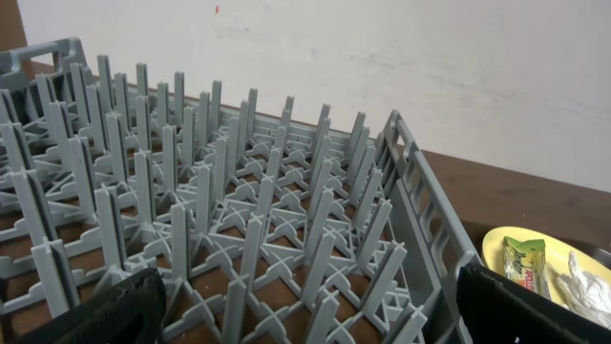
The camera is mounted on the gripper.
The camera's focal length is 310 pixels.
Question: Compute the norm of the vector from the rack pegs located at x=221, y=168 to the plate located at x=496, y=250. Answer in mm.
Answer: 336

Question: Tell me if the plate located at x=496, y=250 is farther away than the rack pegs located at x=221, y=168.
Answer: yes

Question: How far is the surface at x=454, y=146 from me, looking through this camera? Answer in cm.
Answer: 62

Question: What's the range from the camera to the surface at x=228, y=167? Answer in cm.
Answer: 37

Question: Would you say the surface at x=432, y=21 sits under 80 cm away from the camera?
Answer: yes

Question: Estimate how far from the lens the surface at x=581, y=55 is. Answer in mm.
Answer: 526

